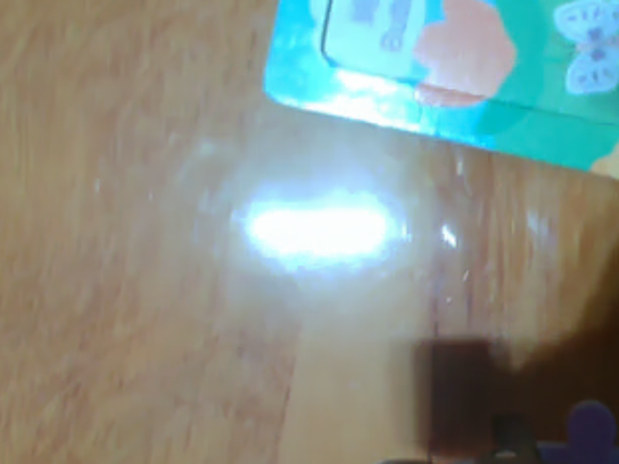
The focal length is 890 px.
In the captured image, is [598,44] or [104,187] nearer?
[598,44]

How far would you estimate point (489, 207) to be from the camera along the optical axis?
0.740 feet

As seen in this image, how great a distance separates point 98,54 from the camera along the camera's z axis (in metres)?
0.241

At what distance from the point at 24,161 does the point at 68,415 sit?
6.8 centimetres

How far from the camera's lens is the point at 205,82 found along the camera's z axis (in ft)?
0.775

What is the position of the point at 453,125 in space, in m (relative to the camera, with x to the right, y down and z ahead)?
(0.036, -0.027, 0.222)

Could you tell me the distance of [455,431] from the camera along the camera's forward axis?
23.3 cm

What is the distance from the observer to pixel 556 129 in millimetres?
217

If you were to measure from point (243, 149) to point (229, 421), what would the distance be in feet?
0.237

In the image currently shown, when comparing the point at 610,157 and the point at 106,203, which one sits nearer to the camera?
the point at 610,157

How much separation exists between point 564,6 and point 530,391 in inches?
3.87

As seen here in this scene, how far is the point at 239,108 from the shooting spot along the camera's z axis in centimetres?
23.5

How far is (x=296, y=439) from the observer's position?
0.793 ft

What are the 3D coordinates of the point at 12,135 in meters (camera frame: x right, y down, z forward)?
(-0.076, -0.025, 0.248)

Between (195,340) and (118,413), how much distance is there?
29 mm

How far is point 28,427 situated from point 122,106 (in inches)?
3.55

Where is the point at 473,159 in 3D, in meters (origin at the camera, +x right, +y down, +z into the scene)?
(0.041, -0.019, 0.225)

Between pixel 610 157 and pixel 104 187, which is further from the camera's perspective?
pixel 104 187

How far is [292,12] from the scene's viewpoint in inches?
8.91

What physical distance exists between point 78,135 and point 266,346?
2.88 inches

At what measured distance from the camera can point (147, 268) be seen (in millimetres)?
244
